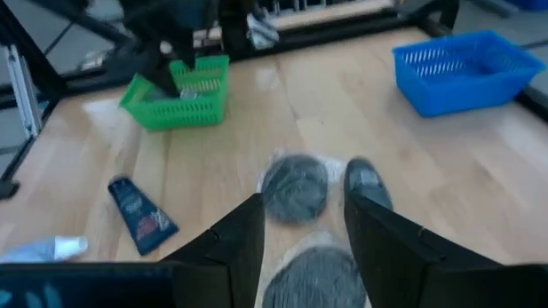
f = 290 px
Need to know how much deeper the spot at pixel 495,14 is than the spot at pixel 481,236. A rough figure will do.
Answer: Approximately 228 cm
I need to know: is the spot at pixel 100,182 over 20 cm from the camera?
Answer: Yes
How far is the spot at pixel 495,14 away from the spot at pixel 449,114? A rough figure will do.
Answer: Approximately 302 cm
